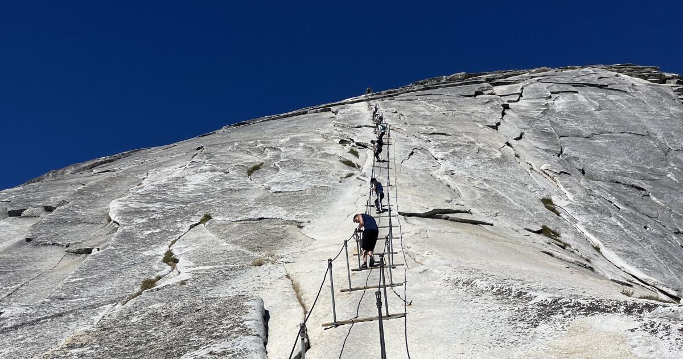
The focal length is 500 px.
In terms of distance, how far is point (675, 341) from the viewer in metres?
6.26

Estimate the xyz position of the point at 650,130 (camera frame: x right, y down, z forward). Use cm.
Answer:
(1951, -311, 3142)

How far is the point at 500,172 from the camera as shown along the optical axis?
73.5 feet

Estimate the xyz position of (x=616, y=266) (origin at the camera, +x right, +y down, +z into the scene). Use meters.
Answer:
(9.17, 2.91, 16.58)

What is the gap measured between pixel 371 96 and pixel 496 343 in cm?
3822

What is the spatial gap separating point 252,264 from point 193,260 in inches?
70.0

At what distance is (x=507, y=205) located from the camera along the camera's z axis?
18781 millimetres

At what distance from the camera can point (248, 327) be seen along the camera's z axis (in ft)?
27.9

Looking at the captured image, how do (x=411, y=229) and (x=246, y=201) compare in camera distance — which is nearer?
(x=411, y=229)

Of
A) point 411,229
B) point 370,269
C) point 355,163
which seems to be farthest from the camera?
point 355,163

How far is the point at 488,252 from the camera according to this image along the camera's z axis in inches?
505

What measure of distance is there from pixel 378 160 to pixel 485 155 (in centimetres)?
564

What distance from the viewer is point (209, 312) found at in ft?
30.7

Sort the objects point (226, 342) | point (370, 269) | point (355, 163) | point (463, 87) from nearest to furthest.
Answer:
point (226, 342) < point (370, 269) < point (355, 163) < point (463, 87)

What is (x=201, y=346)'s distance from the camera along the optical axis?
26.1ft

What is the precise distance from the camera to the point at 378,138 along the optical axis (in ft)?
77.9

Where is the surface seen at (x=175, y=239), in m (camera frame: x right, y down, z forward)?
(-5.11, 1.82, 15.26)

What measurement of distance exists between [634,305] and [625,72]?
4704 cm

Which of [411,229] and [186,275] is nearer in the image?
[186,275]

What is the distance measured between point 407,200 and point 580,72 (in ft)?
118

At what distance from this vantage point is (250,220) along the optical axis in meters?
16.5

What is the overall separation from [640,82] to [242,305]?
143 feet

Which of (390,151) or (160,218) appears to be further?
(390,151)
